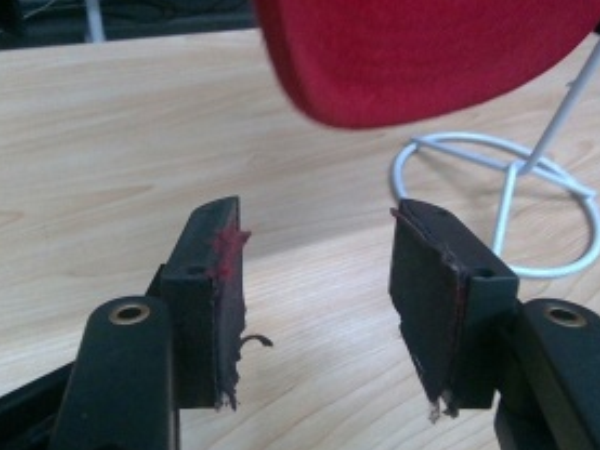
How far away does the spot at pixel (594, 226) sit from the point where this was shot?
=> Roughly 31.0 centimetres.
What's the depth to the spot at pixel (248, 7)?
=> 198.9 centimetres or so.
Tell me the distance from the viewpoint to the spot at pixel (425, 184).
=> Around 31.9 centimetres.
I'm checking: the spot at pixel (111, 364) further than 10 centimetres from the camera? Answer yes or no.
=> no
